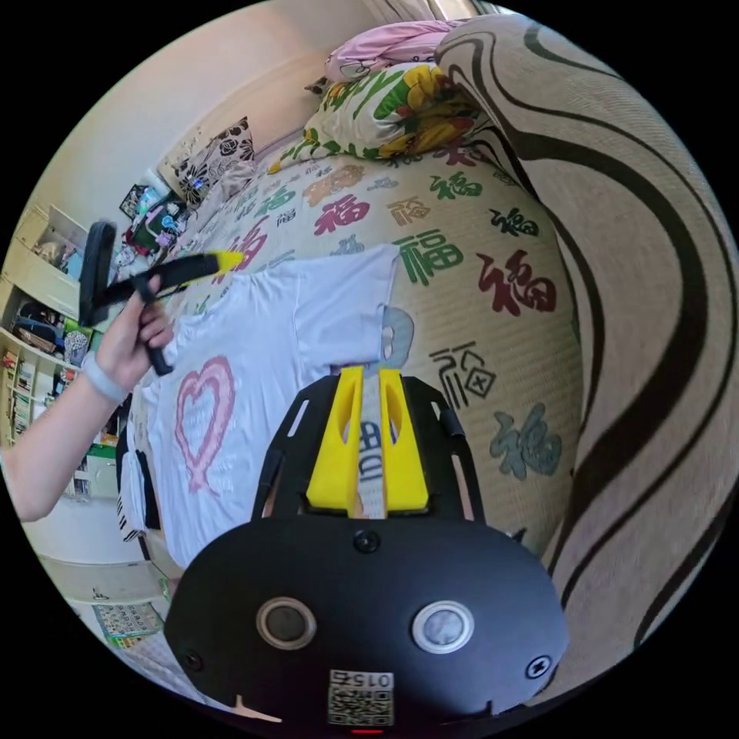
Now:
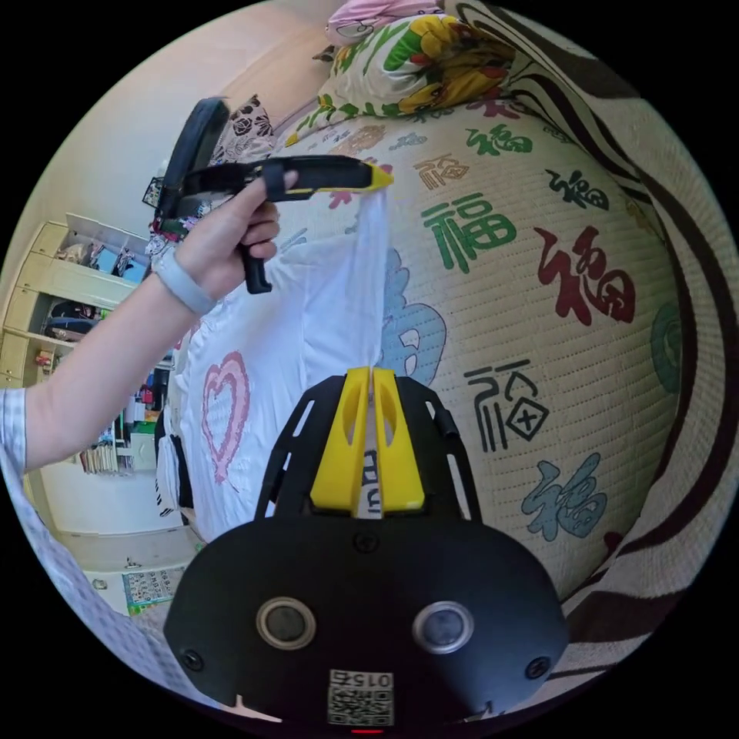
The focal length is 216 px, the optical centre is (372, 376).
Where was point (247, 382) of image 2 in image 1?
[232, 382]
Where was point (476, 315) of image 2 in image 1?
[435, 314]
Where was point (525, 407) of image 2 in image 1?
[477, 374]
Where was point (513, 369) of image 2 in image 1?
[465, 348]
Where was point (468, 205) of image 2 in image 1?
[428, 238]
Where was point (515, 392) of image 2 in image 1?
[468, 364]
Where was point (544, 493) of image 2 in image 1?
[506, 437]
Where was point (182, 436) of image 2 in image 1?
[150, 450]
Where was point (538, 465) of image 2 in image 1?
[495, 415]
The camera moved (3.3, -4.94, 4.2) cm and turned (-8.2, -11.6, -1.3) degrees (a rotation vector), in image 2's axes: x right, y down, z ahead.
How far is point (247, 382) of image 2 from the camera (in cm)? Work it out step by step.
In image 1: (232, 382)
Lens distortion: too large to triangulate
Depth ~ 29.1 cm
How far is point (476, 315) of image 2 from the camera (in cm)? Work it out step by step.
In image 1: (435, 314)
Lens distortion: too large to triangulate
Depth ~ 16.0 cm
